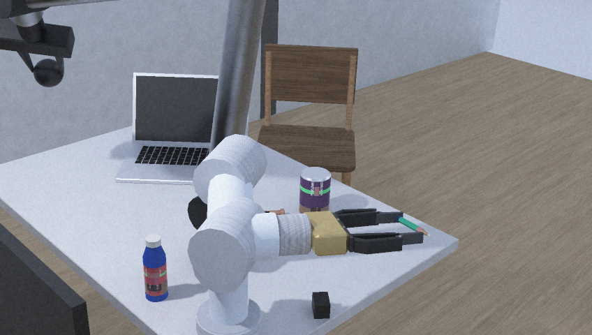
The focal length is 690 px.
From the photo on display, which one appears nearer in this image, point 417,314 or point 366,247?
point 366,247

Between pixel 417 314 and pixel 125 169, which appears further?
pixel 417 314

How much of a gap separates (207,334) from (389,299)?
5.599 ft

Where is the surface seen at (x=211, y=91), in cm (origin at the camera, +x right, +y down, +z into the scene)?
(-24.5, -21.8, 199.9)

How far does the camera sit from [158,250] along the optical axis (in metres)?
1.339

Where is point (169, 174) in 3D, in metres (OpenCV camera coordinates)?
(-0.337, 0.019, 1.843)

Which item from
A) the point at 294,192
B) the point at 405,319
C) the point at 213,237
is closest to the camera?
the point at 213,237

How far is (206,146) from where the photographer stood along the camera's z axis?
2007 millimetres

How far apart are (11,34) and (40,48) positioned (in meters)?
0.062

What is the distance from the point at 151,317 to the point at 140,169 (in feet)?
2.027

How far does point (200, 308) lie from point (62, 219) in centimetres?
52.2

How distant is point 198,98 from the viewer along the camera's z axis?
2000mm

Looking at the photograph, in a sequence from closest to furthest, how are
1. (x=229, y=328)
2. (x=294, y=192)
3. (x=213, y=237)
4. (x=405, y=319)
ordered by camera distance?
(x=213, y=237)
(x=229, y=328)
(x=294, y=192)
(x=405, y=319)

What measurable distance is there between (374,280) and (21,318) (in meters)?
0.719

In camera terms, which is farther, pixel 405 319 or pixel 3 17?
pixel 405 319

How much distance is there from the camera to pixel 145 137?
6.592 feet

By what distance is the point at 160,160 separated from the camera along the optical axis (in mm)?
1917

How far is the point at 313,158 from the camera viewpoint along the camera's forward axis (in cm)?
296.6

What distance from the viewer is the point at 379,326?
8.859ft

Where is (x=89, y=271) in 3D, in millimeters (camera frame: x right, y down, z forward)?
(-438, 219, 1465)

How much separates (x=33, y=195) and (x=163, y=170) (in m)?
0.332

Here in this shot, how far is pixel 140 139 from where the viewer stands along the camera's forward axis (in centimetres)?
201.0

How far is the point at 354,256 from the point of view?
1.549 metres
